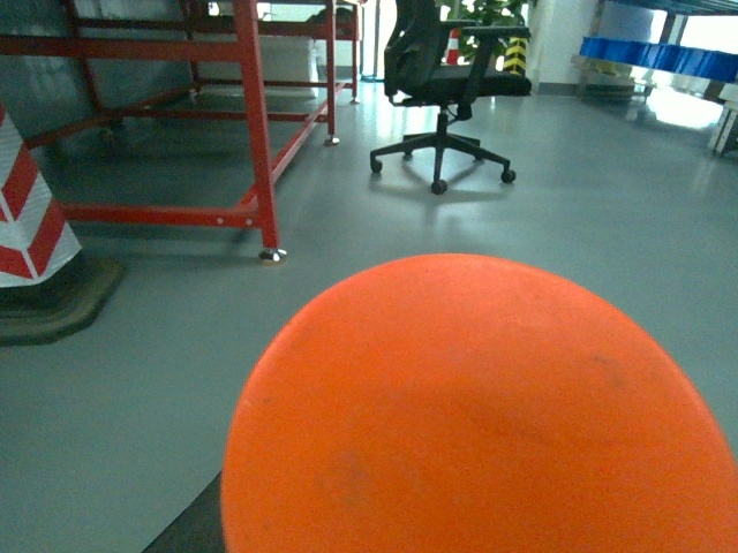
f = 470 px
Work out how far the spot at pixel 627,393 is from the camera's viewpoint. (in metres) Roughly 0.088 m
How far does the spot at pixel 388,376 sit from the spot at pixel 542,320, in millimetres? Roughly 36 mm
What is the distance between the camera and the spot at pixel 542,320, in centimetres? Roughly 10.0 cm
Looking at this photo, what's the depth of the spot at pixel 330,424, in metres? Roughly 0.083 m
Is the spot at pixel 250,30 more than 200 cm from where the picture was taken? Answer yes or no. No
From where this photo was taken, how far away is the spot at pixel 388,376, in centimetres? Roughly 9.0 cm
